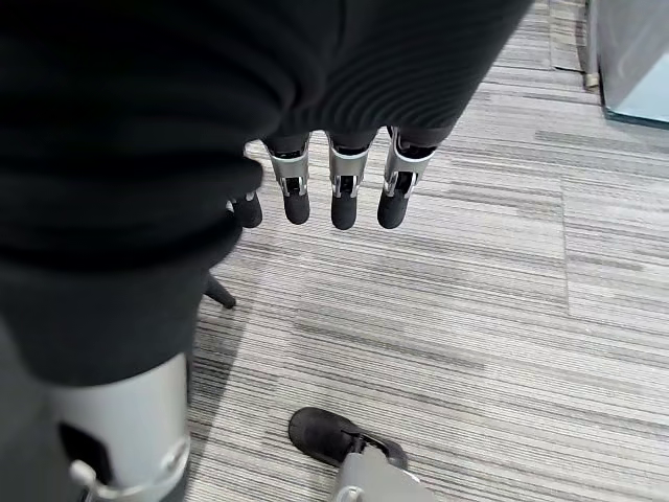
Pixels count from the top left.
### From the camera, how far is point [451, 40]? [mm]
62

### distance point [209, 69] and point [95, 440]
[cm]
7.2

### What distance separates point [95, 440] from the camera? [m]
0.067

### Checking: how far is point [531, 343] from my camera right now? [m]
0.525

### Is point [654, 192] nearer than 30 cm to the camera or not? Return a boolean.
false

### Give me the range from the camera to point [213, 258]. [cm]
6.7

